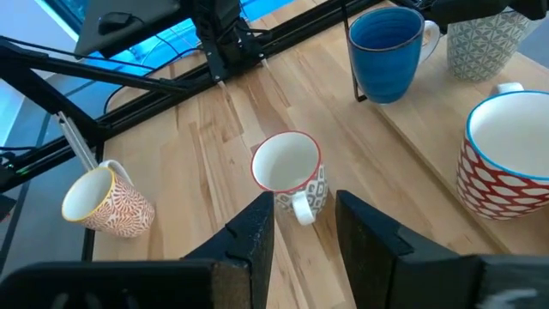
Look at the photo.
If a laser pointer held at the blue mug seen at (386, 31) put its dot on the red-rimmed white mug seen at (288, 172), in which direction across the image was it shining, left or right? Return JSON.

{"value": "left"}

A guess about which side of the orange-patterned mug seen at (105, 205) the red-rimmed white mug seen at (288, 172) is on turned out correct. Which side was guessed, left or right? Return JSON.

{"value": "right"}

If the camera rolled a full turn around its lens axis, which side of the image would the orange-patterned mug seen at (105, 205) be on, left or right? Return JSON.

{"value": "left"}

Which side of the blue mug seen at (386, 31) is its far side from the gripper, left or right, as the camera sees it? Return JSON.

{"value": "right"}

